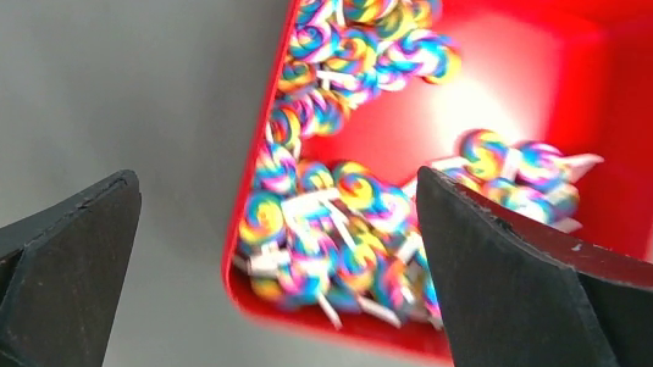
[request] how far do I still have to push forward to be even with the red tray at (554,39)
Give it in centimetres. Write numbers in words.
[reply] twelve centimetres
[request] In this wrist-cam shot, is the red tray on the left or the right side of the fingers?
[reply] right
